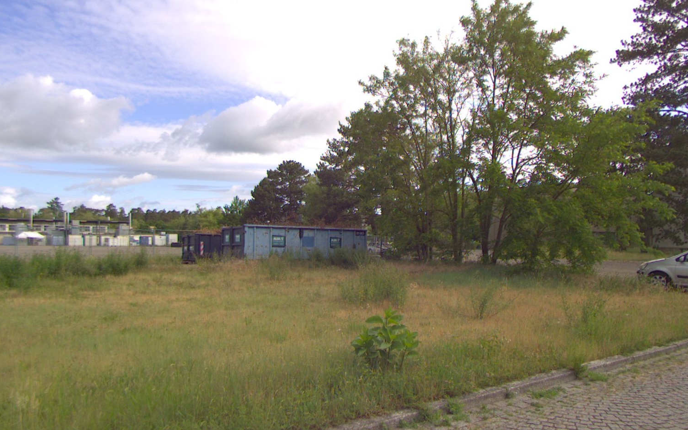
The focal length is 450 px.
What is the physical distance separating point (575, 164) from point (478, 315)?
7.91 meters

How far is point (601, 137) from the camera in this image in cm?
1375

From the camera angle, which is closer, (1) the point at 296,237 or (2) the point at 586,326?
(2) the point at 586,326

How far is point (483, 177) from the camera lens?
1401 centimetres

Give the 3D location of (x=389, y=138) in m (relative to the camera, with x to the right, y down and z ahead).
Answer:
(1.94, -3.14, 19.59)

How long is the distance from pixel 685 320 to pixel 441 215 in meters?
12.2

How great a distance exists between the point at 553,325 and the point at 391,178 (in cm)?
1204

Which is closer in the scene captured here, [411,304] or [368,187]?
[411,304]

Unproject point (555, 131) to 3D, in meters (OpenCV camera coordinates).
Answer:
(6.51, -2.45, 14.18)

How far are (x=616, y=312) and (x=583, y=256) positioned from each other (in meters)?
5.77

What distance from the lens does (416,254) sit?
21121mm

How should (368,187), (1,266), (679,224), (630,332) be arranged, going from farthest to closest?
(679,224) → (368,187) → (1,266) → (630,332)

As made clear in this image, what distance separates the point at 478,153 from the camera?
14216mm

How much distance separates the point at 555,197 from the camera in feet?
52.3

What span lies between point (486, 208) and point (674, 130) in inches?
751

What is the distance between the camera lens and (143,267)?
1490 centimetres

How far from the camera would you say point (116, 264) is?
14335 mm

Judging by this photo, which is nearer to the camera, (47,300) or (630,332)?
(630,332)

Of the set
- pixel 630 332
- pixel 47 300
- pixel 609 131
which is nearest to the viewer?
pixel 630 332

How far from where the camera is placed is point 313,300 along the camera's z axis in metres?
10.2

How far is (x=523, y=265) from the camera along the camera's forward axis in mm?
14937

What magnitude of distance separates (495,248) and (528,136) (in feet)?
13.2

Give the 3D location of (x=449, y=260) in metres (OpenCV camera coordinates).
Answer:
(4.07, 1.71, 17.56)
